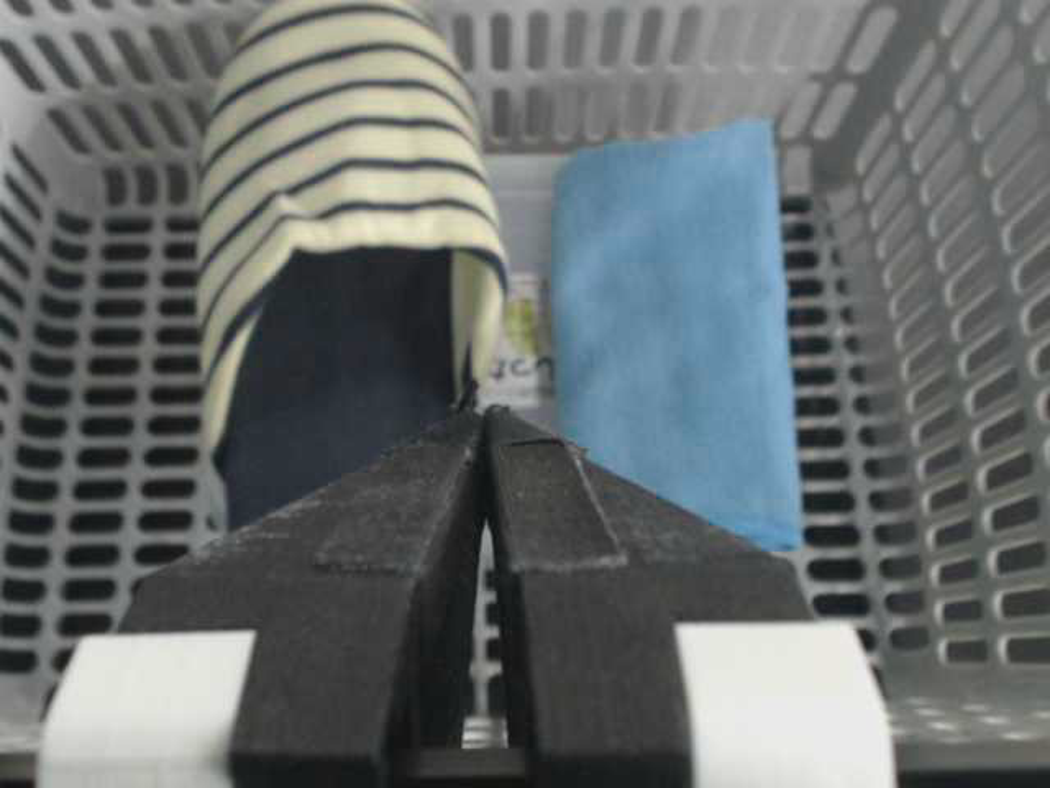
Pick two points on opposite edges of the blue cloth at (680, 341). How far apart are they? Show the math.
Actual size ≈ 7.7 cm
Opposite edges: (556, 350), (786, 334)
Size in pixels = sqrt((786 - 556)^2 + (350 - 334)^2) = 231 px
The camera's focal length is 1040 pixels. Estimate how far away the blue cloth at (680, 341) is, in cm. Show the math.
Distance = focal length * actual size / size in pixels = 1040 * 7.7 / 231 = 34.7 cm
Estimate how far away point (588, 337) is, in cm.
35.5
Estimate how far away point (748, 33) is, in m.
0.420
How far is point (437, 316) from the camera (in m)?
0.361
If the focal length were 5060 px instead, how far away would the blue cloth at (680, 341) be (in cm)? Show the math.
Distance = focal length * actual size / size in pixels = 5060 * 7.7 / 231 = 168.7 cm
